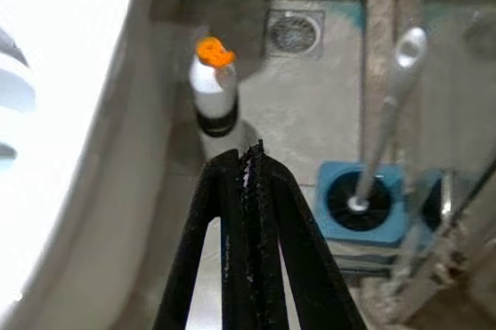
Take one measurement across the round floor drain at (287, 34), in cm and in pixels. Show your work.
Real span ≈ 8.0 cm
Edge pixels: (268, 34), (318, 34)
Apparent span = 318 − 268 = 50 px
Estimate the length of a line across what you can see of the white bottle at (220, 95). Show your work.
Real span ≈ 5.2 cm
Edge pixels: (193, 99), (237, 94)
Apparent span = √((237 − 193)² + (99 − 94)²) = 44 px
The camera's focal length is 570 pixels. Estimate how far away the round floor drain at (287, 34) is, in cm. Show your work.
Depth = focal length × real span / apparent span = 570 × 8.0 / 50 = 91.2 cm
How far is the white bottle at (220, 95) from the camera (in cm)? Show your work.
Depth = focal length × real span / apparent span = 570 × 5.2 / 44 = 67.4 cm
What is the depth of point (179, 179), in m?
0.851
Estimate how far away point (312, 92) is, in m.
0.882
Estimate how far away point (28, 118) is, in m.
0.633
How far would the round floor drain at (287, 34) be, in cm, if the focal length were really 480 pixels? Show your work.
Depth = focal length × real span / apparent span = 480 × 8.0 / 50 = 76.8 cm
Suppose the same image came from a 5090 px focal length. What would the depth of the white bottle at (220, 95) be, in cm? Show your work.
Depth = focal length × real span / apparent span = 5090 × 5.2 / 44 = 601.5 cm
